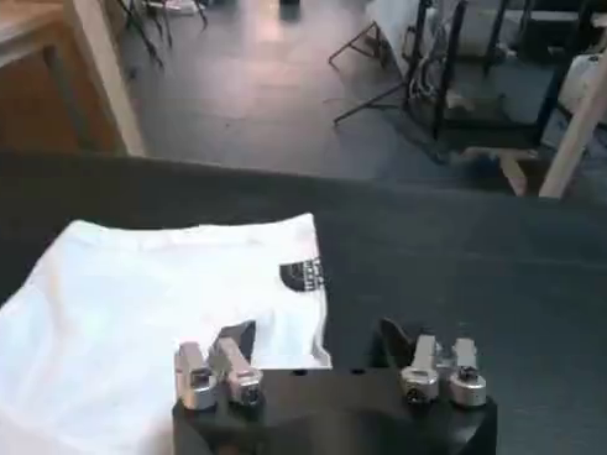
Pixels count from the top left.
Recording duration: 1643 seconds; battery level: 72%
Q1. Depth of the spot at pixel x=428, y=136 from the viewer (centimeters)? Round it.
A1. 221

Q2. Range to the spot at pixel x=534, y=27 (centimeters)? Round it.
A2. 322

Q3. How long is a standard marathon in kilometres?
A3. A standard marathon is about 42.2 kilometres long.

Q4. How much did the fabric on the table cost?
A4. Can't tell from the photo.

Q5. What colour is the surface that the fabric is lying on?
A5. The surface is very dark, close to black.

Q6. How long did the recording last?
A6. The recording lasted 1643 seconds.

Q7. How far from the camera would you say the spot at pixel x=420, y=240 is (centimeters)? Round it.
A7. 28

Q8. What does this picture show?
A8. A robot gripper with metal fittings is over a dark surface where a white cloth with a small dark mark lies, with a cluttered room behind.

Q9. Give me the range from the camera to the small dark label located at x=301, y=275. Measure in centimeters. Round it.
A9. 26

